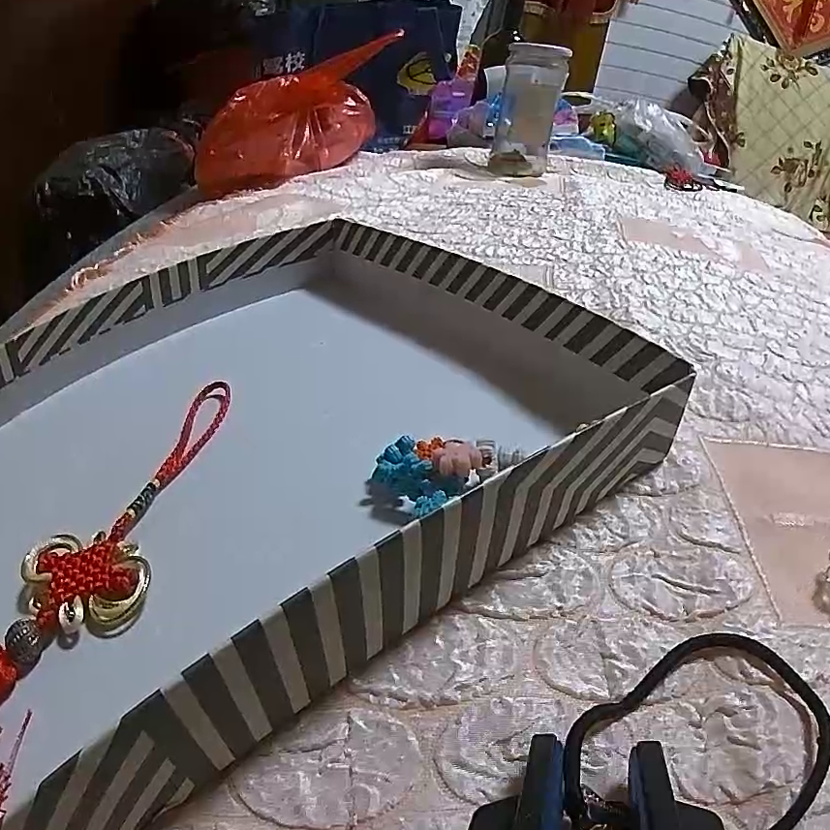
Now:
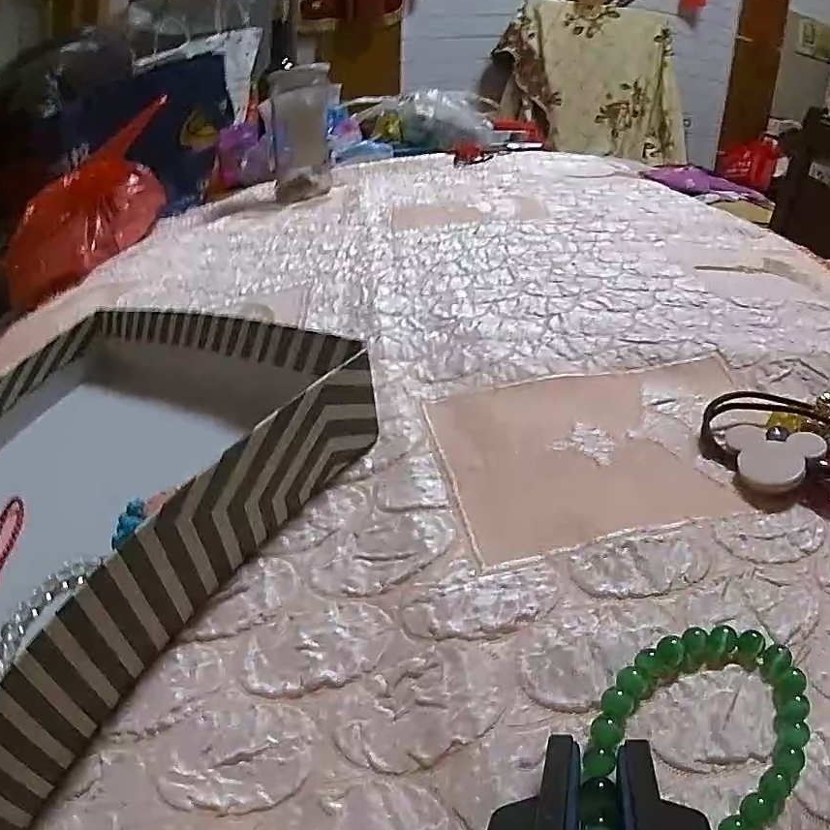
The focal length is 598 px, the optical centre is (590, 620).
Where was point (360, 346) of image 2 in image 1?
[689, 369]
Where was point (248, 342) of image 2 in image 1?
[538, 313]
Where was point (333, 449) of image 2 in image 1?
[638, 459]
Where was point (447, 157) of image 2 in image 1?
[658, 176]
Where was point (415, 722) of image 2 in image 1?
[727, 757]
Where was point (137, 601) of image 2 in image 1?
[449, 558]
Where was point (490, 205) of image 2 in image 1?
[713, 242]
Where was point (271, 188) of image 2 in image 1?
[484, 154]
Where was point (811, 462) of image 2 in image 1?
out of view
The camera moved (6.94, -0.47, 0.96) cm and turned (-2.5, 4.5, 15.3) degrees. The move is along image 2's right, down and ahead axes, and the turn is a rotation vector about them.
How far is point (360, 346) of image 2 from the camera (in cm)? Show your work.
Same point in image 1: (689, 369)
Lens distortion: too large to triangulate
Depth ≈ 17.1 cm
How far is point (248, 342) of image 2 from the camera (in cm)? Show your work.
Same point in image 1: (538, 313)
Lens distortion: too large to triangulate
Depth ≈ 19.0 cm
